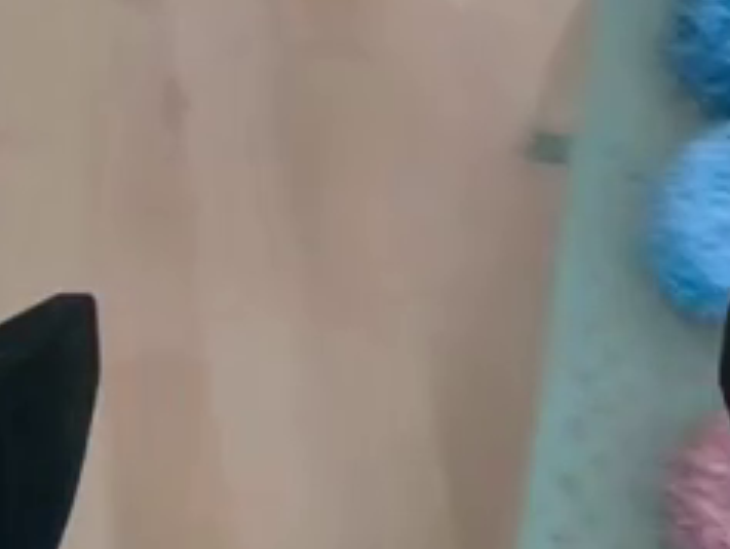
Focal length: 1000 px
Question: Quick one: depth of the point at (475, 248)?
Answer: 0.469 meters

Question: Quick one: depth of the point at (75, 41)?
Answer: 0.488 meters

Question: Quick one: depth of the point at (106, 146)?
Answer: 0.471 meters

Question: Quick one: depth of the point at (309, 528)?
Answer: 0.423 meters

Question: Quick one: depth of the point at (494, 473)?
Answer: 0.436 meters

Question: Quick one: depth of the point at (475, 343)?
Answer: 0.454 meters

